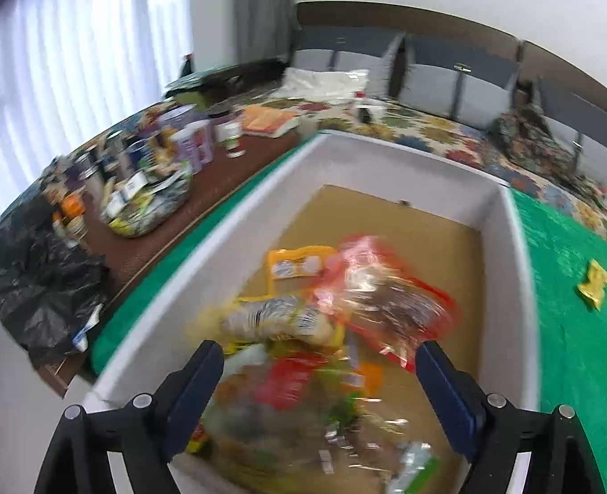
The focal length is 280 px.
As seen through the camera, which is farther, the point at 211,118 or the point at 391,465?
the point at 211,118

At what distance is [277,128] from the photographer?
0.821m

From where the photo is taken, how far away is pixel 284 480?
16.6cm

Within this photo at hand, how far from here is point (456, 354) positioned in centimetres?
25.2

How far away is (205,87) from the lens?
3.858ft

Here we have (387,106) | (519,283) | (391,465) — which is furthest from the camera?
(387,106)

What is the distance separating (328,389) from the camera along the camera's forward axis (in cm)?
18.1

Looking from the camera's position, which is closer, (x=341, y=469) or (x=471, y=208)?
(x=341, y=469)

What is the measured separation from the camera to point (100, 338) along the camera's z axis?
27.5cm

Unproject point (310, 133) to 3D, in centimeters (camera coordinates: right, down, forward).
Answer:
(2.1, -42.4, 97.3)

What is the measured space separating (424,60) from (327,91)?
504mm

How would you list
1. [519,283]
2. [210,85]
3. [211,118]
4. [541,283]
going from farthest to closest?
[210,85] → [211,118] → [541,283] → [519,283]

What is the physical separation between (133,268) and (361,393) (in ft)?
1.490

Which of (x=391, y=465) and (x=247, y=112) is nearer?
(x=391, y=465)

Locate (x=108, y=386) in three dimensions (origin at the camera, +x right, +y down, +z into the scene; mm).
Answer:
(-147, 99, 147)

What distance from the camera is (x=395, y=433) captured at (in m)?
0.190

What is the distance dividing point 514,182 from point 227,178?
34.91 inches

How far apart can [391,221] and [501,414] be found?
0.375 m

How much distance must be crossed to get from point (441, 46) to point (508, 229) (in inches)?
48.00

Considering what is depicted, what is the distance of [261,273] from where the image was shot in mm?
341

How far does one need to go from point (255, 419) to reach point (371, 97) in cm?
132.9

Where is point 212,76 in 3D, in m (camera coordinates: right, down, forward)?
(-0.465, -0.870, 1.152)

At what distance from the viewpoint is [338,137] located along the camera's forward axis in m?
0.417
